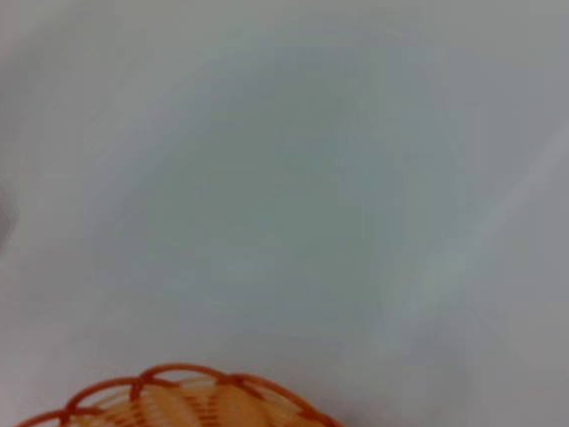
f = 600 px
1. Would you say point (411,348) or point (278,12) is farther from the camera?
point (278,12)
2. camera to point (438,39) longer than camera to point (560,414)?
yes
3. Could you estimate how far point (217,193) is from the camera? I need it in centimetres.
31.8 cm
4. what is distance of point (473,113) to the camera
I need it in centimetres.
31.2 cm
